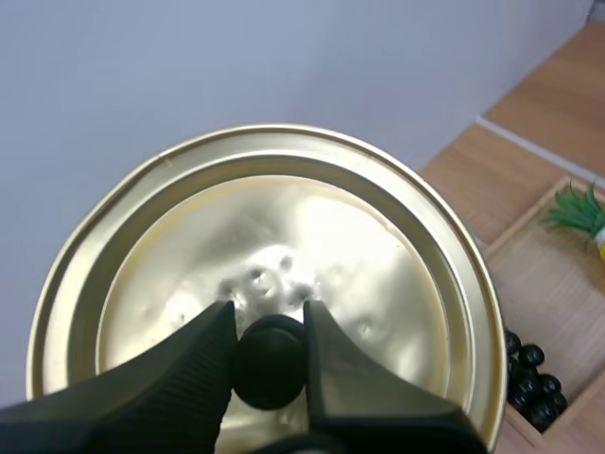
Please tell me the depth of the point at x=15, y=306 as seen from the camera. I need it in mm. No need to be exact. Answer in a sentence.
The point at x=15, y=306 sits 263mm from the camera.
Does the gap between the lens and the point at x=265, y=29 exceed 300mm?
No.
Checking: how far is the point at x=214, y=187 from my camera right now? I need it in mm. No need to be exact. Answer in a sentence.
Looking through the camera, the point at x=214, y=187 is about 159mm away.
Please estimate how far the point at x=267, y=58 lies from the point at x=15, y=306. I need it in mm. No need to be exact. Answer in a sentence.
Taking depth into account, the point at x=267, y=58 and the point at x=15, y=306 are 257mm apart.
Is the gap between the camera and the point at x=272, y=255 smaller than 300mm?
Yes.
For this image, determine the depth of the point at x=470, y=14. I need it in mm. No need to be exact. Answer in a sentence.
The point at x=470, y=14 is at a depth of 390mm.
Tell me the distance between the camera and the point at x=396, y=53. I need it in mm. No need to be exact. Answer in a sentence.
From the viewpoint of this photo, the point at x=396, y=53 is 354mm away.
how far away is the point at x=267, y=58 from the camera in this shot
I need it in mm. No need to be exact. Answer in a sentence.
Along the camera's viewing axis, the point at x=267, y=58 is 269mm out.
